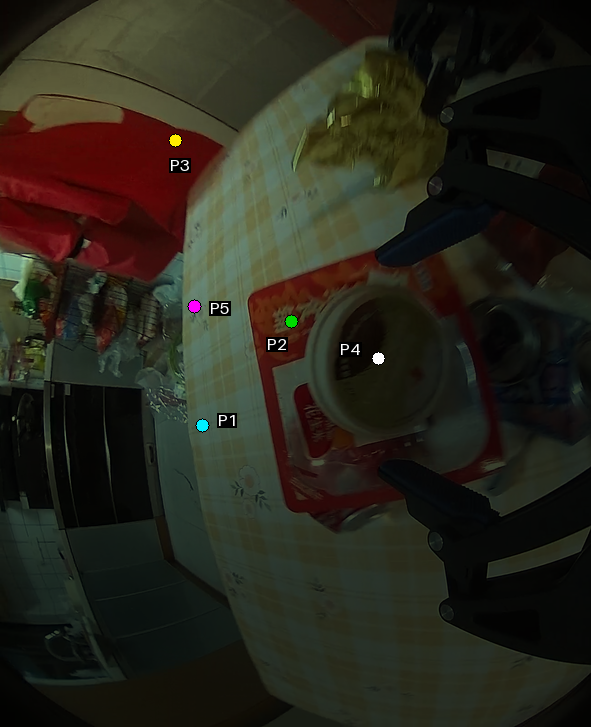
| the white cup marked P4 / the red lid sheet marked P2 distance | 56 millimetres |
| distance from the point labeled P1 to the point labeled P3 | 627 millimetres |
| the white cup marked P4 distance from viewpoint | 139 millimetres |
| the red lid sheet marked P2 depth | 164 millimetres |
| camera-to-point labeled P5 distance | 435 millimetres |
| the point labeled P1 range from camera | 386 millimetres |
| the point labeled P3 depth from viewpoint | 437 millimetres |
